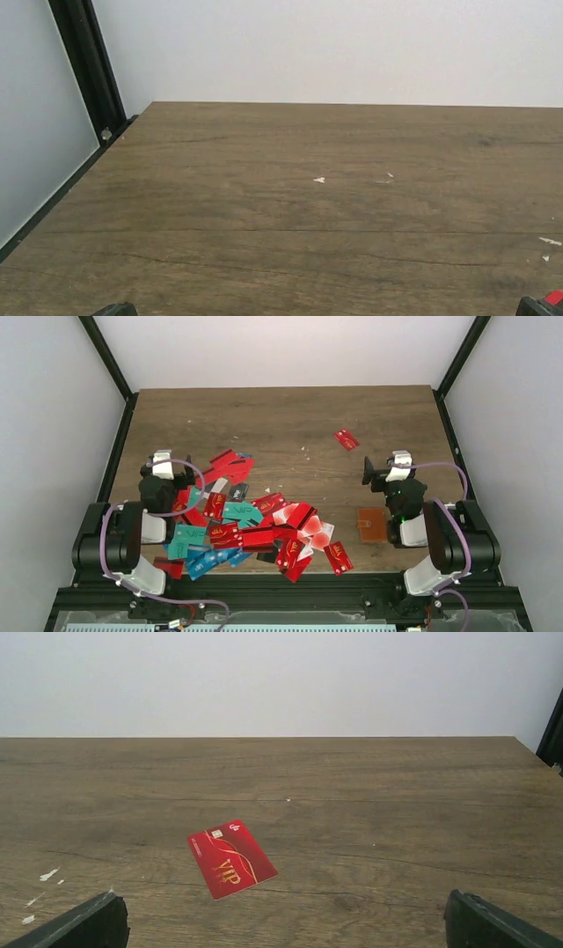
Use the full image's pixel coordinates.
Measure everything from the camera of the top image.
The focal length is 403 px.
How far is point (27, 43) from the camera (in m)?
0.373
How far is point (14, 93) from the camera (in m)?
0.358
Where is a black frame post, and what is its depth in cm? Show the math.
Location: (79, 35)
Edge pixels: (63, 39), (98, 27)
Apparent size = √((98 - 63)² + (39 - 27)²) = 37 px
Physical size ≈ 3.8 cm
Depth = focal length · physical size / apparent size = 403 · 3.8 / 37 = 41.4 cm
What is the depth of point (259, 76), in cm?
47.2
